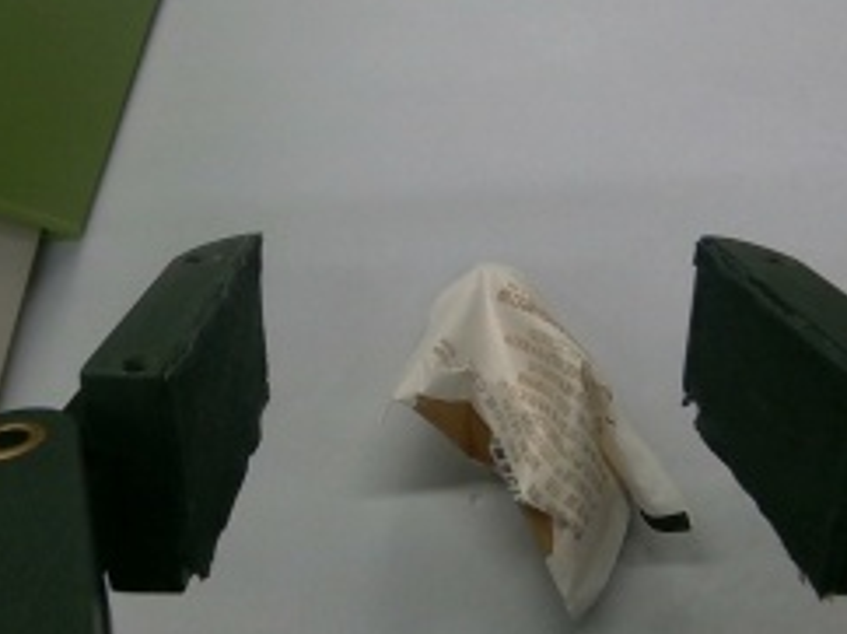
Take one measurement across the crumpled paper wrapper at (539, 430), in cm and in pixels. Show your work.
Physical size ~ 2.3 cm
Edges: (493, 467), (603, 380)
Size in the image = sqrt((603 - 493)**2 + (467 - 380)**2) = 140 px
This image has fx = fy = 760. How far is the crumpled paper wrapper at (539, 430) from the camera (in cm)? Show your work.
Distance = focal length * physical size / size in the image = 760 * 2.3 / 140 = 12.5 cm
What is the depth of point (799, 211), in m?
0.164
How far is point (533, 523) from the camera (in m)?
0.123
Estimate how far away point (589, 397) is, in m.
0.122
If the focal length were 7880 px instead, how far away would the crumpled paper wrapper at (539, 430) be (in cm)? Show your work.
Distance = focal length * physical size / size in the image = 7880 * 2.3 / 140 = 129.5 cm
